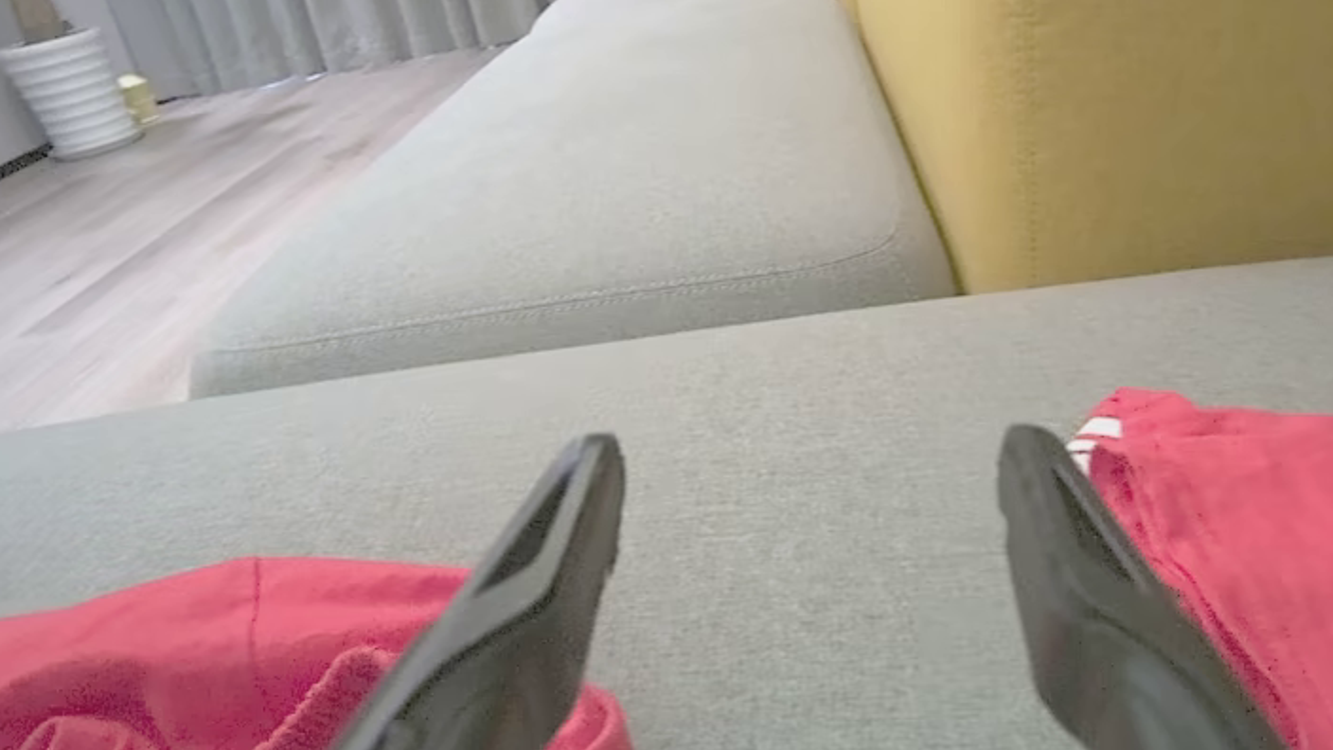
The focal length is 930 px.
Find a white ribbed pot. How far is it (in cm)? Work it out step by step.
Position in the image: (59, 86)
Edges: (30, 111), (115, 74)
Apparent size = √((115 - 30)² + (111 - 74)²) = 93 px
Real size ≈ 28.0 cm
Distance = focal length · real size / apparent size = 930 · 28.0 / 93 = 280.0 cm
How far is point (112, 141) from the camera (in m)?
3.04
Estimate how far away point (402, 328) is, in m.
0.64
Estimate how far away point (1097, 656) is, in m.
0.08
